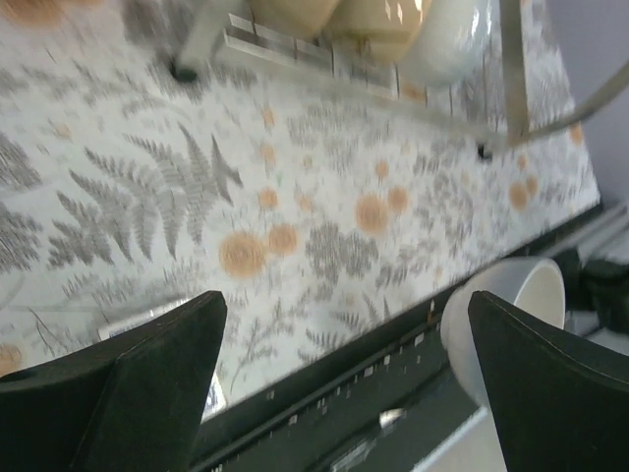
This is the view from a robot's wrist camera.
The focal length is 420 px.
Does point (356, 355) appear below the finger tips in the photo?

Yes.

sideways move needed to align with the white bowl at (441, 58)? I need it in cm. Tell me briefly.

Maybe 7.8 cm to the right.

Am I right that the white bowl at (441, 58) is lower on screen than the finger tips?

No.

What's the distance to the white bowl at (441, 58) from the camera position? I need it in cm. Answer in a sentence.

The depth is 37.3 cm.

